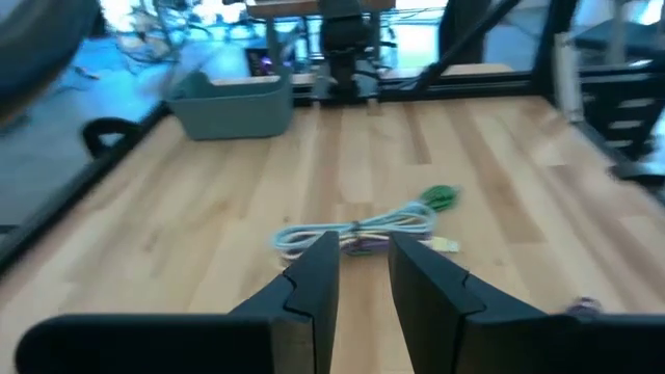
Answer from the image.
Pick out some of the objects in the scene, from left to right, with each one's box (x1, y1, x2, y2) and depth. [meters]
- gray plastic bin: [165, 66, 293, 140], 0.554 m
- coiled light blue cable: [272, 202, 436, 261], 0.363 m
- green object: [420, 185, 460, 212], 0.406 m
- small dark purple object: [565, 297, 603, 317], 0.282 m

